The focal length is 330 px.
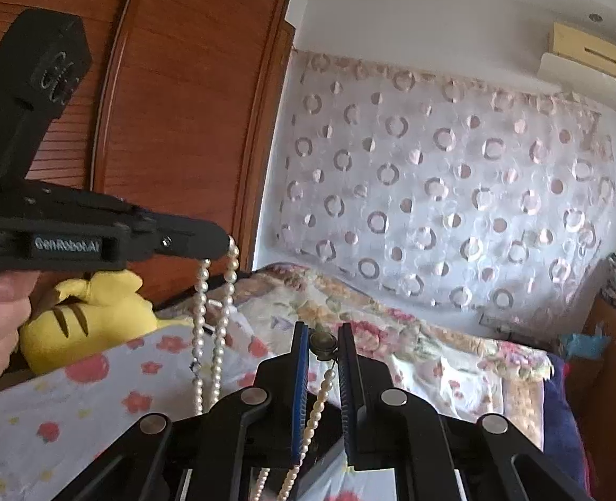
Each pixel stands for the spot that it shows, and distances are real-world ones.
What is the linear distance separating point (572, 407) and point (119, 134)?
2.34m

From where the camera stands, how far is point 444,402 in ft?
2.72

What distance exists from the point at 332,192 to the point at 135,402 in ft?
6.49

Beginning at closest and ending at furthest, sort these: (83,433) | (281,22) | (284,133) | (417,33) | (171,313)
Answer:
1. (83,433)
2. (171,313)
3. (281,22)
4. (417,33)
5. (284,133)

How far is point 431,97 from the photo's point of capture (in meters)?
1.79

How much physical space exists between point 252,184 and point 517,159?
5.001 feet

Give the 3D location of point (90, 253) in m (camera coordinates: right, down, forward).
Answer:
(-0.080, 0.001, 0.100)

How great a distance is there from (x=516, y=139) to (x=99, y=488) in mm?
2136

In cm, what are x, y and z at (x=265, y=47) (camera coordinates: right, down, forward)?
(-19.0, -86.3, 119.1)

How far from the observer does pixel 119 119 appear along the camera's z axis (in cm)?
77.3

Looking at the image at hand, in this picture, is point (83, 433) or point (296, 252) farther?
point (296, 252)

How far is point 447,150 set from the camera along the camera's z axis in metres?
1.81

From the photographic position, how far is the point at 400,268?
6.831 ft

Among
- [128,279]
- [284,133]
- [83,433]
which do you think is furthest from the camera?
[284,133]

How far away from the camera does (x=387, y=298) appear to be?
7.073 ft

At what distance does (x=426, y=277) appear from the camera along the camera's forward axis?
6.603 feet

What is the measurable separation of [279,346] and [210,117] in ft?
2.77

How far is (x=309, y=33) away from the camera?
209.3 centimetres

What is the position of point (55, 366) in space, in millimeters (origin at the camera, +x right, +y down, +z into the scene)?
(-553, 248, 519)

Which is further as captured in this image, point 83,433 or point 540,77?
point 540,77

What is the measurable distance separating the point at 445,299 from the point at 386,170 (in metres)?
0.92

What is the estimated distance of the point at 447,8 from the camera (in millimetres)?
1610

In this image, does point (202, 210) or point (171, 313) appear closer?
point (171, 313)
